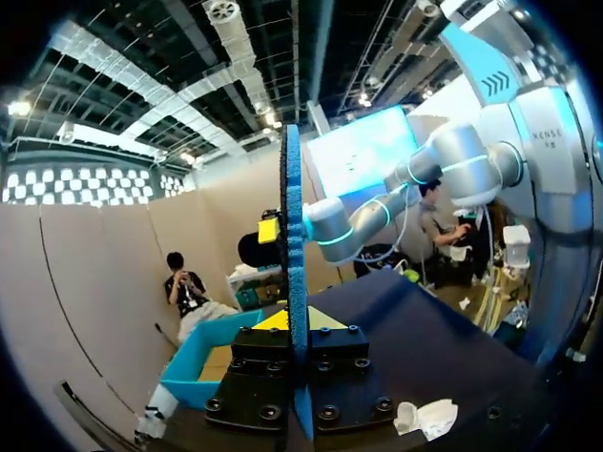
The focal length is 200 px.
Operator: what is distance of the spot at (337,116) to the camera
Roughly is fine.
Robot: 5.8 metres.
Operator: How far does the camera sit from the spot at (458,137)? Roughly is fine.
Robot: 0.3 metres.
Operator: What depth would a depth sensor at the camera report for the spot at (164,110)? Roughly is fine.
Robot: 3.0 metres.
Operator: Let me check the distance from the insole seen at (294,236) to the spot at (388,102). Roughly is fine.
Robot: 6.6 metres.
